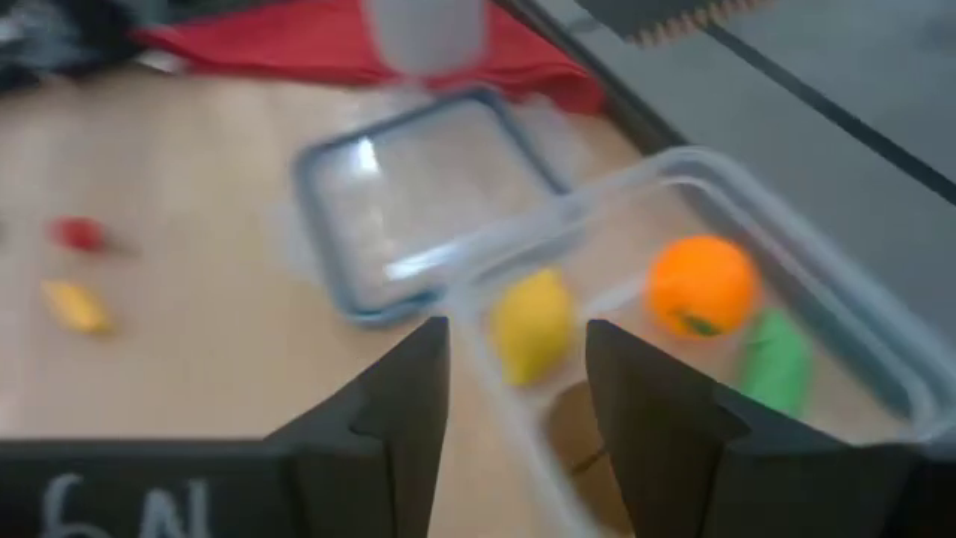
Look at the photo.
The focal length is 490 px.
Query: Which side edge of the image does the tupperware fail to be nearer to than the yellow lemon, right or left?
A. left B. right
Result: A. left
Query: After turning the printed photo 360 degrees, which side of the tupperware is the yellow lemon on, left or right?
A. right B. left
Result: B. left
